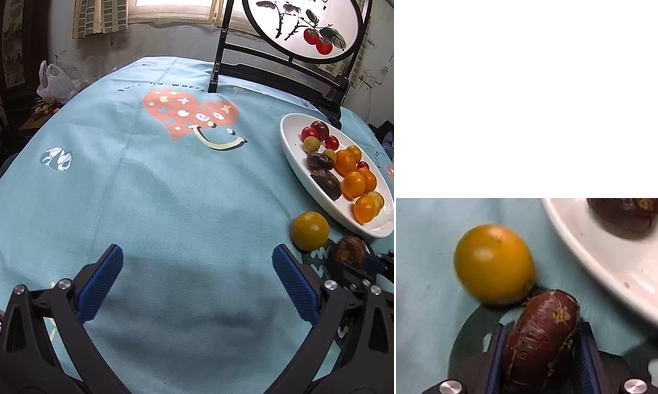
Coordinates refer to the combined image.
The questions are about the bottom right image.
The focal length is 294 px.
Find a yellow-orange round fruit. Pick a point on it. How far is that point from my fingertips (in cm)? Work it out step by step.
Where the fingertips would meet: pixel (546, 338), depth ≈ 12.9 cm
Yellow-orange round fruit: pixel (494, 264), depth ≈ 12.9 cm
Forward = object depth - fingertip depth = 12.9 - 12.9 = 0.0 cm
Right of the fingertips ≈ -2.3 cm
Down from the fingertips ≈ -3.4 cm
Distance = √(forward² + right² + down²) = √(0.0² + (-2.3)² + (-3.4)²) = 4.1 cm
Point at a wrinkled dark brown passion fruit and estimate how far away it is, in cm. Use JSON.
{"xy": [543, 340], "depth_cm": 10.3}
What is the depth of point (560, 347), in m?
0.105
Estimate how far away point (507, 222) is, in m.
0.183
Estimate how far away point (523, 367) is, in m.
0.101
